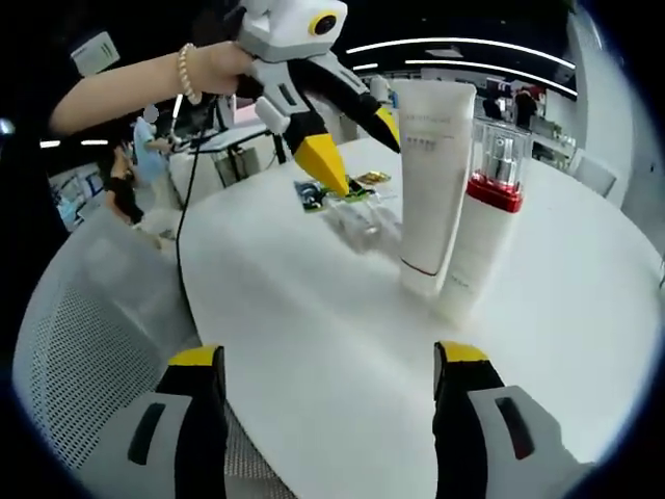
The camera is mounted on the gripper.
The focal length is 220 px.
### Pick the nearer of the green packet near (356,194) and the bottle near (486,224). Reply in plain English.
It's the bottle.

### quick q: the tube near (431,187) under 0.18 meters from the cam? (Y/N)
Y

### depth of the spot at (302,398)
Reply in plain English.
The spot at (302,398) sits about 0.143 meters away.

### how far is the spot at (377,264) from the bottle near (486,224) in real life
Reply in plain English.
Roughly 0.151 meters.

### Would you say the spot at (306,397) or the spot at (377,264) is farther from the camera? Reply in plain English.
That's the spot at (377,264).

### whats closer to the camera the spot at (337,320) or the spot at (296,191)
Reply in plain English.
The spot at (337,320) is nearer the lens.

### I want the one farther from the camera, the spot at (319,217) or the spot at (358,341). Reply in plain English.
The spot at (319,217), by depth.

